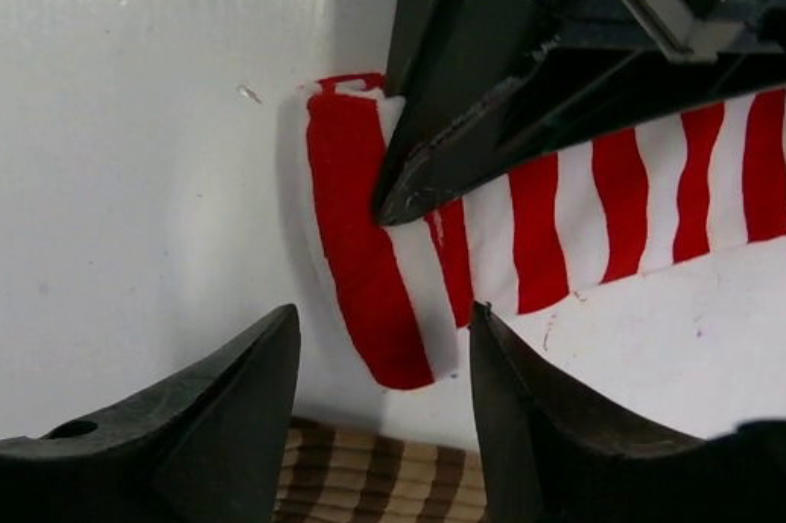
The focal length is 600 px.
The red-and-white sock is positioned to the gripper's right.
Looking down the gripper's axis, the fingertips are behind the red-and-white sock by 6.1cm.
